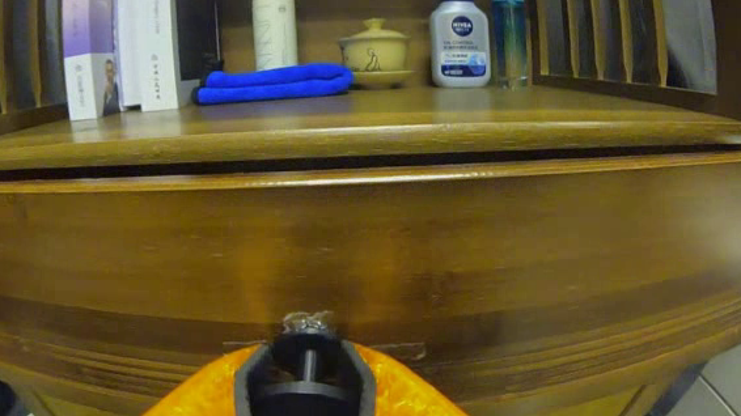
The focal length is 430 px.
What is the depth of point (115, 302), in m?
0.153
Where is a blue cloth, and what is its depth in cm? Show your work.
Position in the image: (314, 77)
Opposite edges: (198, 89), (351, 77)
Span in pixels = √((351 - 198)² + (89 - 77)²) = 153 px
True span ≈ 13.2 cm
Distance = focal length × true span / span in pixels = 430 × 13.2 / 153 = 37.1 cm
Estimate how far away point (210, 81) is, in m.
0.356
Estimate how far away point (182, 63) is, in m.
0.354
